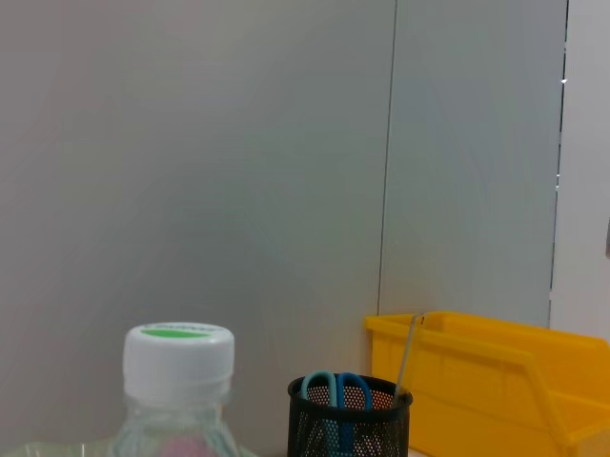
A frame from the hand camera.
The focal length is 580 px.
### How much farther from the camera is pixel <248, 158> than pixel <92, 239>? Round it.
9 cm

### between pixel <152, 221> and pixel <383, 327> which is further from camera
Pixel <383, 327>

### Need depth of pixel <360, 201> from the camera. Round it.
60 cm

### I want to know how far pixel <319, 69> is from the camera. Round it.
55 cm

